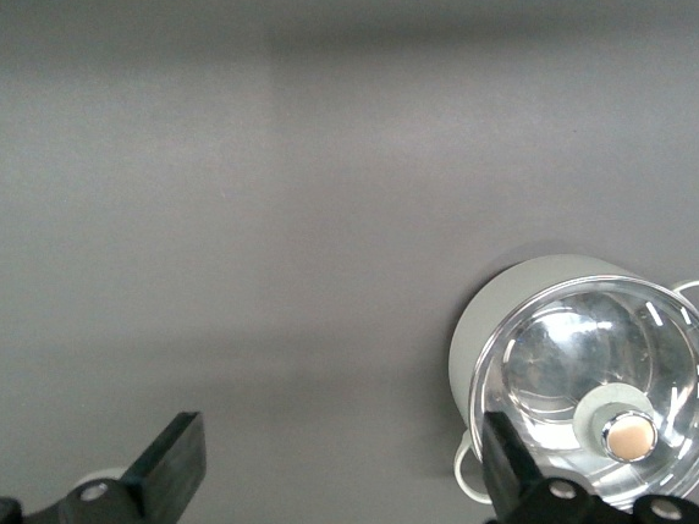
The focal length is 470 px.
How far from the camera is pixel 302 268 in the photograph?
562 millimetres

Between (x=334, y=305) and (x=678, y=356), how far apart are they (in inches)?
14.43

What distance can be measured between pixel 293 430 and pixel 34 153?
452mm

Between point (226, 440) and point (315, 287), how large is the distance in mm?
228

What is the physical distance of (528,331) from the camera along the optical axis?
20.16 inches

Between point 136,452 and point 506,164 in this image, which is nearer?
point 506,164

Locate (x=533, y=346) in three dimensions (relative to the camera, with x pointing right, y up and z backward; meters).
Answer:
(0.203, -0.093, -0.515)

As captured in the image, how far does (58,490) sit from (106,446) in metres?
0.091

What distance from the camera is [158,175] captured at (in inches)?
21.89

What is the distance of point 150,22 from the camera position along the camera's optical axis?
533mm

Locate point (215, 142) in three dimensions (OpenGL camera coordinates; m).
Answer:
(-0.153, 0.138, -0.547)

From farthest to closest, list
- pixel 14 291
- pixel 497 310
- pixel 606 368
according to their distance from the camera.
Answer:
pixel 14 291 > pixel 606 368 > pixel 497 310

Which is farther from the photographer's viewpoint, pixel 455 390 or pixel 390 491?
pixel 390 491

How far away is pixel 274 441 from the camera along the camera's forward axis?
594 mm

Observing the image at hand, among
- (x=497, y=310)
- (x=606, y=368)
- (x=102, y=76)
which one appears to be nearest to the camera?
(x=497, y=310)

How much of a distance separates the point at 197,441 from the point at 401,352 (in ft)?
1.436

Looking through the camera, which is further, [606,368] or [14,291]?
[14,291]

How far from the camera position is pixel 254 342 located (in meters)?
0.578

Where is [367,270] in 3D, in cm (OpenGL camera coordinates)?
(2.1, -1.0, -55.8)

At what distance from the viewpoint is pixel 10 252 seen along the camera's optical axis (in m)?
0.578

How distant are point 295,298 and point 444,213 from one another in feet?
0.664

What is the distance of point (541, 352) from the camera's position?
514mm

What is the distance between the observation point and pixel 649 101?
516 mm
